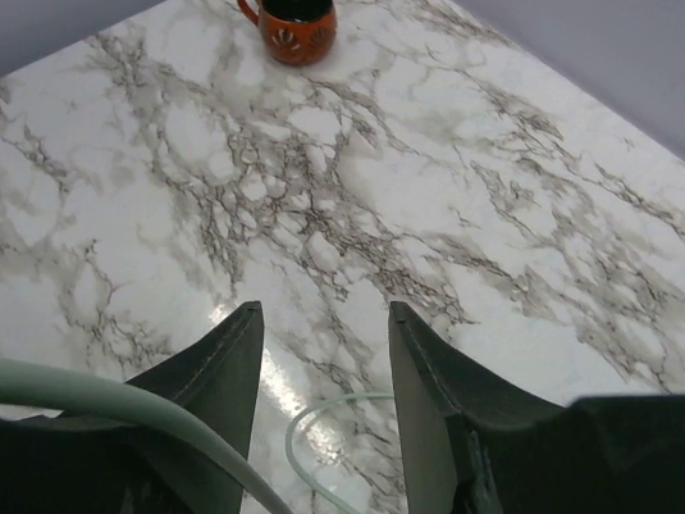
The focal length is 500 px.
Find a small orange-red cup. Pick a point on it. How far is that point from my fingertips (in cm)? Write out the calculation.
Where the fingertips would meet: pixel (324, 315), depth ≈ 14.9 cm
Small orange-red cup: pixel (304, 37), depth ≈ 49.8 cm
Ahead = object depth - fingertip depth = 49.8 - 14.9 = 34.9 cm
Right of the fingertips ≈ -3.5 cm
Down from the fingertips ≈ -22.9 cm
Distance = sqrt(ahead^2 + right^2 + down^2) = sqrt(34.9^2 + (-3.5)^2 + (-22.9)^2) = 41.9 cm
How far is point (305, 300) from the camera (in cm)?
41.2
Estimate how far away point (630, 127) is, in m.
0.51
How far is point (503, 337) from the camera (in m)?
0.40
